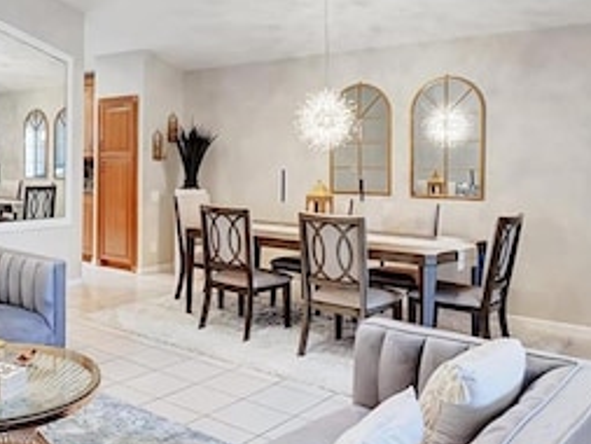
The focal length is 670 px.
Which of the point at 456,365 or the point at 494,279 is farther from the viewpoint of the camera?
the point at 494,279

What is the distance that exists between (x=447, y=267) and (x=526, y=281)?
1.99ft

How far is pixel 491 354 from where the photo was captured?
2.17m

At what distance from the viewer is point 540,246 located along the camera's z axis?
19.7 ft

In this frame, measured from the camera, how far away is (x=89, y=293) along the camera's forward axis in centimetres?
634

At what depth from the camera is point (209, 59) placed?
24.1 feet

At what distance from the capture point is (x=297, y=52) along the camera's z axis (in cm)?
686

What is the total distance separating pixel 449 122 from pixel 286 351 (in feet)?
8.63

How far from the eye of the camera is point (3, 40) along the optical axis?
5180 millimetres

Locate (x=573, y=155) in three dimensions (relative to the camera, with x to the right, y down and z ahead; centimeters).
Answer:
(211, -56, 581)

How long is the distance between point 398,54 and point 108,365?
396cm

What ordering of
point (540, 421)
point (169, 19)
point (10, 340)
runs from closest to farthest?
1. point (540, 421)
2. point (10, 340)
3. point (169, 19)

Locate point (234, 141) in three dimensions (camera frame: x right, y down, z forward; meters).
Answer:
(-0.71, -0.92, 7.51)

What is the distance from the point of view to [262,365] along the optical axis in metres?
4.50

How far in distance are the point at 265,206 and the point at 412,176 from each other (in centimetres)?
166

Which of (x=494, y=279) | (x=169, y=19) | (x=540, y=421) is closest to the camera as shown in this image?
(x=540, y=421)

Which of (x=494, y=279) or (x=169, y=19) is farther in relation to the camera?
(x=169, y=19)

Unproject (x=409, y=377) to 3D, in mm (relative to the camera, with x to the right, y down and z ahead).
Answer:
(387, 553, 2653)

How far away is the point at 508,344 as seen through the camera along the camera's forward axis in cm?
234

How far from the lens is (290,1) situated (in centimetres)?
551

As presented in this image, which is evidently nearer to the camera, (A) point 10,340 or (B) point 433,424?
(B) point 433,424

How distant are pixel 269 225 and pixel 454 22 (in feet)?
7.62

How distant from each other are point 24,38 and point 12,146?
3.14ft
